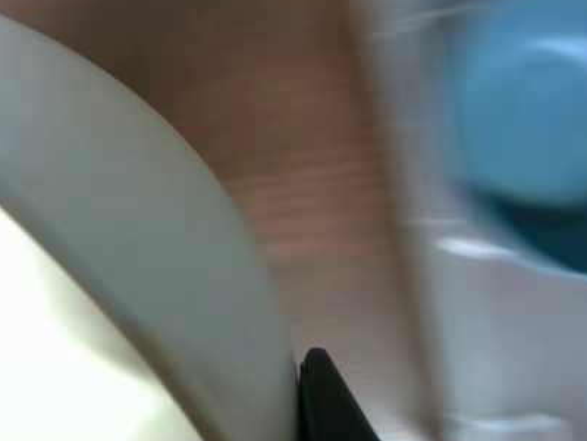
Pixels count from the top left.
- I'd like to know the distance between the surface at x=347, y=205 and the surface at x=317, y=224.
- 2.4 cm.
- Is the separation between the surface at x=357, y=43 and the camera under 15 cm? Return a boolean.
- False
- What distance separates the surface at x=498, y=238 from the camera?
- 32.3 cm.
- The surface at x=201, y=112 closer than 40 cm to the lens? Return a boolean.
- True
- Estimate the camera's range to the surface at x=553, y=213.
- 29.4 cm.
